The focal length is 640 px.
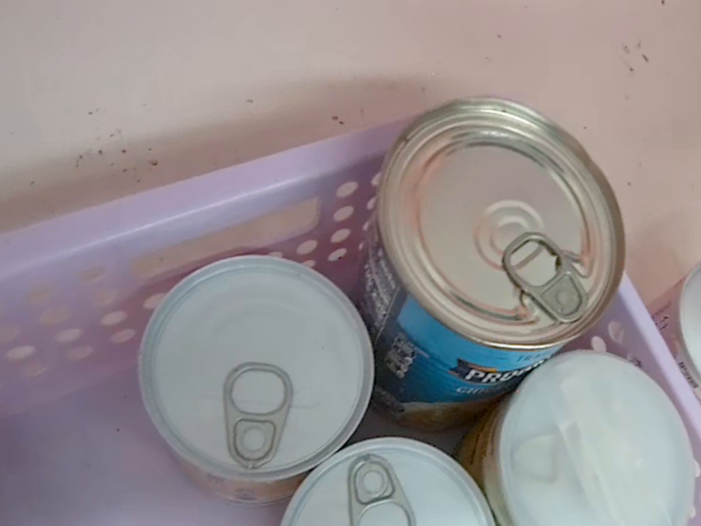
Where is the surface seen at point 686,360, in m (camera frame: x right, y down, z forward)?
(0.146, 0.039, 0.254)

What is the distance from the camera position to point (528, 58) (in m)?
0.388

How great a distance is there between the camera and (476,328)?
0.629ft

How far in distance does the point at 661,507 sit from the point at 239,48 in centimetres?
28.6

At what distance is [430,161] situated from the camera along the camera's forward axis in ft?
0.701

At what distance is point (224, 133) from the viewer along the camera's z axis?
33.7cm

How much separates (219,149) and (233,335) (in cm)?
12.5

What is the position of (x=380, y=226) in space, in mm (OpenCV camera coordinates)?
(11, -10, 203)

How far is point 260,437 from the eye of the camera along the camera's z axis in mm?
218

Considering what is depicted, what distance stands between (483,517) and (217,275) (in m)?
0.121

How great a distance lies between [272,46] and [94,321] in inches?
6.98

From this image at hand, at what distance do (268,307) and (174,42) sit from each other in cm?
17.1

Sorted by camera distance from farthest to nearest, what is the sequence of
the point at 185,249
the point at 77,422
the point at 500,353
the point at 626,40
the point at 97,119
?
the point at 626,40
the point at 97,119
the point at 77,422
the point at 185,249
the point at 500,353

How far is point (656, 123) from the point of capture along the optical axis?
0.384m

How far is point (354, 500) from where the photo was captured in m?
0.210

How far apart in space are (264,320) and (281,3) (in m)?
0.202

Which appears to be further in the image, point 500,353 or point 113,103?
point 113,103

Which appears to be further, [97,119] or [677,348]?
[97,119]

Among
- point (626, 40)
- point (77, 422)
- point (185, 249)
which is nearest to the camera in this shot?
point (185, 249)

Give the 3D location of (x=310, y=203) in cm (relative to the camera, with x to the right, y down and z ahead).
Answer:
(-1.2, -1.9, 25.6)

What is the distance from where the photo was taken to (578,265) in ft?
0.677

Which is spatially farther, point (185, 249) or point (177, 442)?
point (185, 249)

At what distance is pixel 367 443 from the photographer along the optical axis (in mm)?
219
